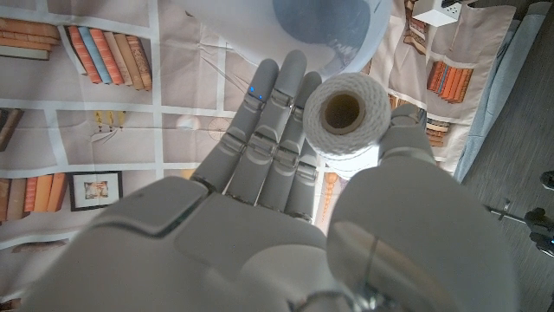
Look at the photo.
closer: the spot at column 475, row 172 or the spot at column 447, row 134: spot at column 447, row 134
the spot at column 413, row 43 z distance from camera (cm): 66
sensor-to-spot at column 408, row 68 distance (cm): 70
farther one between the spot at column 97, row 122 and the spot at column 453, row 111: spot at column 453, row 111
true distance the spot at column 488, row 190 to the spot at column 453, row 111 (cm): 50
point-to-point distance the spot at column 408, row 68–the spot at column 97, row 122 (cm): 96
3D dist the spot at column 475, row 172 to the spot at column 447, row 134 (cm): 37
